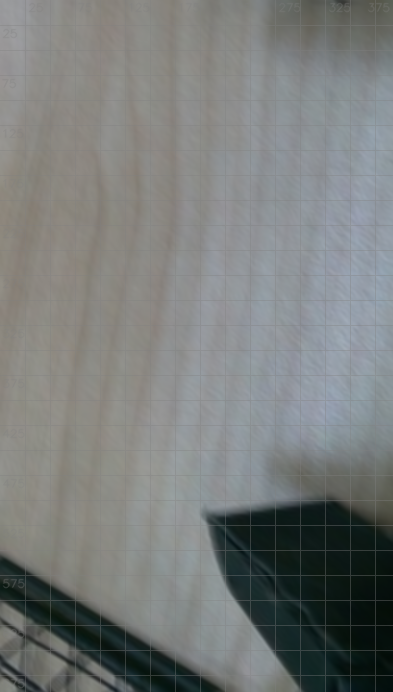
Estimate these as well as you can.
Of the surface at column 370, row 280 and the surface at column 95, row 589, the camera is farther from the surface at column 95, row 589.
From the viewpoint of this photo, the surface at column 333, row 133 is 3.6 in away.
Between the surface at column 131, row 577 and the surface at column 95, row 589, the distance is 0.4 in.
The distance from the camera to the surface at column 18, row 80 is 4.8 in.
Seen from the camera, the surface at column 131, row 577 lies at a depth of 4.7 in.
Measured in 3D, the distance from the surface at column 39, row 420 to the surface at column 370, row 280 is 3.2 in.
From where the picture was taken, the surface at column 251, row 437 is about 4.1 in away.
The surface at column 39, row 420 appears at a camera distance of 5.0 in.
